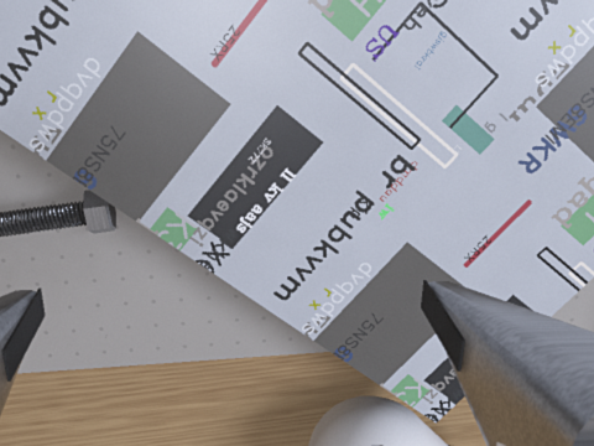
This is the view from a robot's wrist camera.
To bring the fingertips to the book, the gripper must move 3.7 centimeters to the right, 1.1 centimeters up and 8.7 centimeters forward.
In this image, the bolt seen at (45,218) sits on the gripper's left.
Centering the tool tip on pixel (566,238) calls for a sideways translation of 13.0 centimeters to the right.
